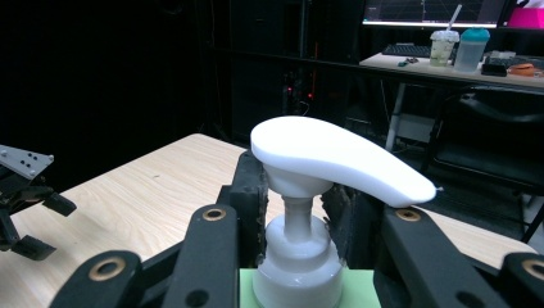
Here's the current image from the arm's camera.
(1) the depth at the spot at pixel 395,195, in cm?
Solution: 7.3 centimeters
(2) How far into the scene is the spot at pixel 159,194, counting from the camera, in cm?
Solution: 57.9 centimeters
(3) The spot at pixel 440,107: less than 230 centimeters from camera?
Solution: Yep
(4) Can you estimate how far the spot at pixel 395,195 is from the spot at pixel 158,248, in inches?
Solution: 17.9 inches
